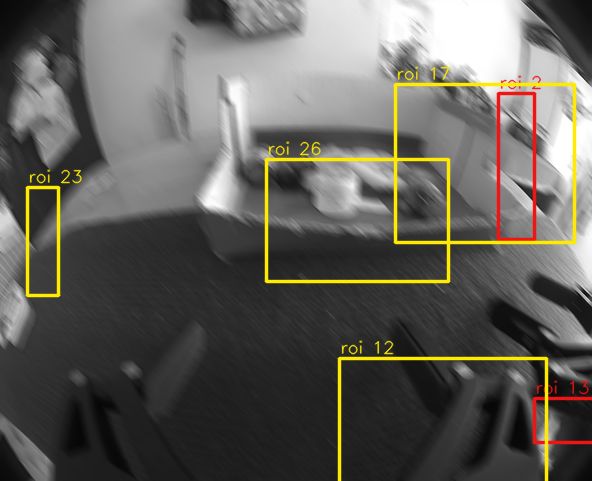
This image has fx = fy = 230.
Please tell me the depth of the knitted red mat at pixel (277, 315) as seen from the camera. Seen from the camera, the knitted red mat at pixel (277, 315) lies at a depth of 0.130 m.
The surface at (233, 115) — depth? The distance between the camera and the surface at (233, 115) comes out to 0.182 m.
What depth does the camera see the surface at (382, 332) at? In this image, the depth of the surface at (382, 332) is roughly 0.121 m.
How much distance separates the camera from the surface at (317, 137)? The surface at (317, 137) has a depth from the camera of 0.274 m.
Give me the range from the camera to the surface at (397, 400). From the lens, the surface at (397, 400) is about 0.093 m away.
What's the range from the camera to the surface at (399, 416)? The surface at (399, 416) appears at a camera distance of 0.087 m.
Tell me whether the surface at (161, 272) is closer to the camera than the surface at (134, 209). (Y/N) Y.
